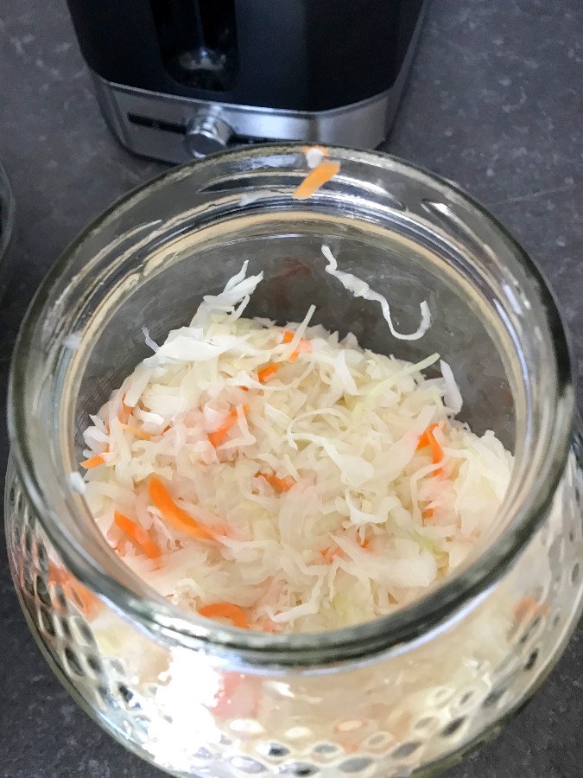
Width-wise, the jar mouth comes in at 9 centimetres.
